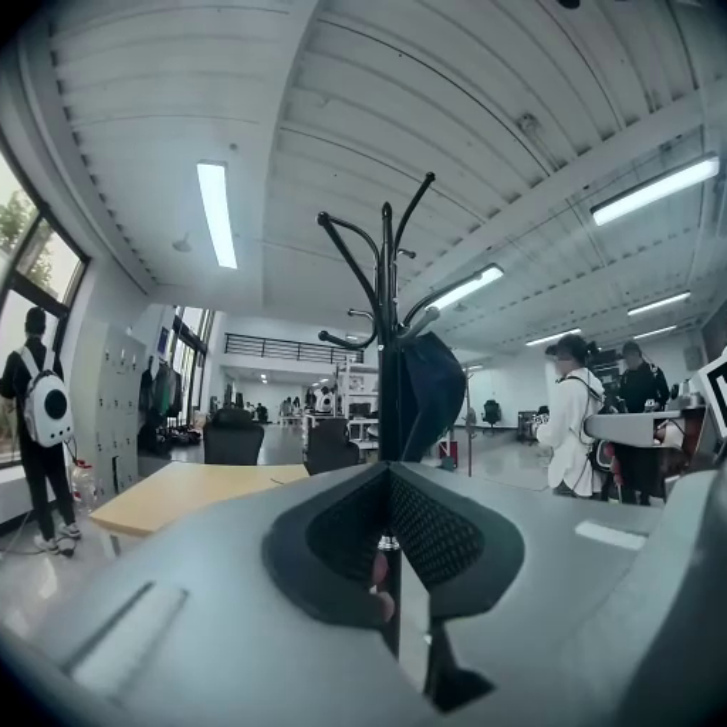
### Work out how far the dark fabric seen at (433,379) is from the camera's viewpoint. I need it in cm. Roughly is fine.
33 cm

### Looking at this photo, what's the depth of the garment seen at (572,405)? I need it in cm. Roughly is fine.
98 cm

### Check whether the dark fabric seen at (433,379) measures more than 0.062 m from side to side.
yes

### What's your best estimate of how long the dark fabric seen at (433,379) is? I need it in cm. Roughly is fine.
19 cm

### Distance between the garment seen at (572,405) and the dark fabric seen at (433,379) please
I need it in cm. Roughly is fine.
120 cm

